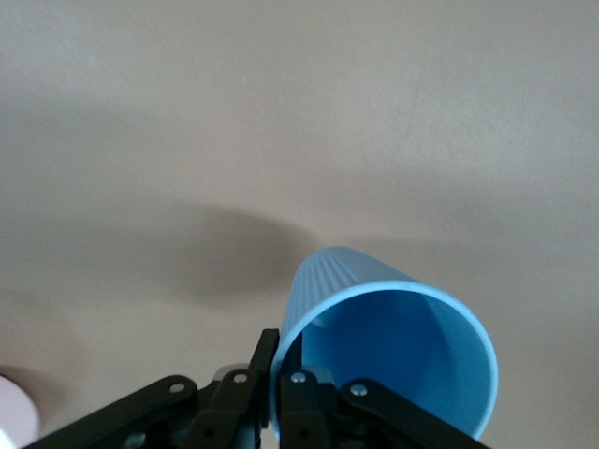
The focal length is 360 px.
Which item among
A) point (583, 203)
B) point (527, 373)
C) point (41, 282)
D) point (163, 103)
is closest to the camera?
point (163, 103)

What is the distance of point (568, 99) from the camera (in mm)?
268

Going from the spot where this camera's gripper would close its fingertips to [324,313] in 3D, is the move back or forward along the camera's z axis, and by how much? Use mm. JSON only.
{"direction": "forward", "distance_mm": 96}

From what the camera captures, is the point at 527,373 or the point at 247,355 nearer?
the point at 247,355

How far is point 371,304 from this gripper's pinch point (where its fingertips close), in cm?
9.9

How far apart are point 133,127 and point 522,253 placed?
0.315 metres

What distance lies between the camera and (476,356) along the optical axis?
0.146 metres

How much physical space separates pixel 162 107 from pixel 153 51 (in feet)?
0.112

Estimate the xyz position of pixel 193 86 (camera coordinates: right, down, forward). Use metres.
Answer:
(-0.073, -0.095, 0.240)

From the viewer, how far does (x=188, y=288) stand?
279mm

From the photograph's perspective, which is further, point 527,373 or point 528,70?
point 527,373

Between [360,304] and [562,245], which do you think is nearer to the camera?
[360,304]

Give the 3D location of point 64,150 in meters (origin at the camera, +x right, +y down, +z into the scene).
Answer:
(-0.161, -0.053, 0.242)

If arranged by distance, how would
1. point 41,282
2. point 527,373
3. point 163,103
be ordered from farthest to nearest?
point 527,373, point 41,282, point 163,103

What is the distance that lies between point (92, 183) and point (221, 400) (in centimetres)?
20.5

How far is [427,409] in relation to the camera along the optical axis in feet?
0.530

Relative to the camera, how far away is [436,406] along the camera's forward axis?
15.9cm

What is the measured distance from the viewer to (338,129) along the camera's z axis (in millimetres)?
258

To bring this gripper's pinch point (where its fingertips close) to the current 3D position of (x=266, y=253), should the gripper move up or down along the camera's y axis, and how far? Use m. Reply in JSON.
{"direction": "up", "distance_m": 0.043}

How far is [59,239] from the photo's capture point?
0.258 metres

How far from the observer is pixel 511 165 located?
278 mm

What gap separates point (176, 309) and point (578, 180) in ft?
1.092

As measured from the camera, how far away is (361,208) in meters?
0.275

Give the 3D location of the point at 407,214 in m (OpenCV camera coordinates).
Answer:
(0.081, -0.011, 0.280)

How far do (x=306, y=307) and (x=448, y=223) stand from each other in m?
0.193

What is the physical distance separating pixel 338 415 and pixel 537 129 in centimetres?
26.8

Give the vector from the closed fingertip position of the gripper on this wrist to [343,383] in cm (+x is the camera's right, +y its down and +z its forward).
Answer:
(3.3, 2.3, 3.6)
